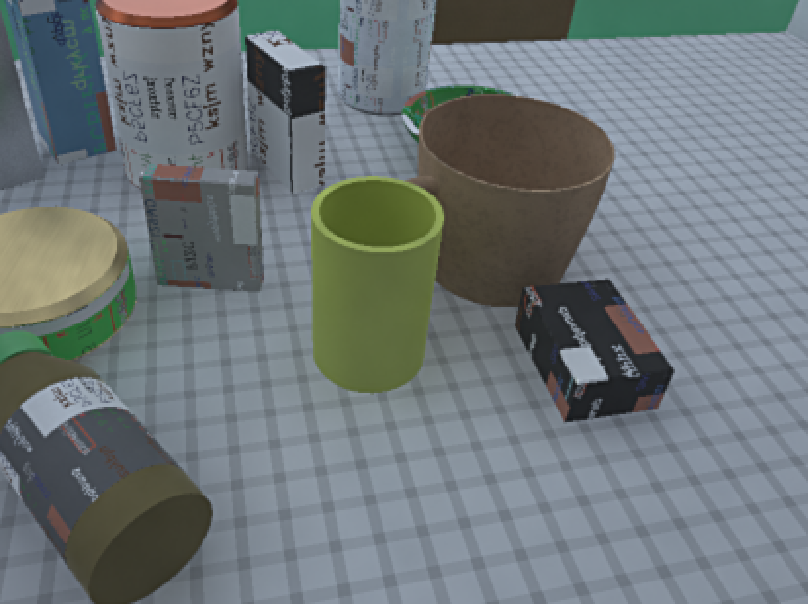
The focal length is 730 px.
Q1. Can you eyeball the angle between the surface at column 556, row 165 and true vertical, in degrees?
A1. 7 deg

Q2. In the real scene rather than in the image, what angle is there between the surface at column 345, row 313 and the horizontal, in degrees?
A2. 89 deg

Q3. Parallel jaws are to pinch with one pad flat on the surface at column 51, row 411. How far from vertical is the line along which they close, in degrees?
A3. 7 deg

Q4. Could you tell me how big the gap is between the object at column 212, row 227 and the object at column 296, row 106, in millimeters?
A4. 80 millimetres

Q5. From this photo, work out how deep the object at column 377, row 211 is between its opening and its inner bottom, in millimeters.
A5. 75 millimetres

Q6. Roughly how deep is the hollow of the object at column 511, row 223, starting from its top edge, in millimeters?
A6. 74 millimetres

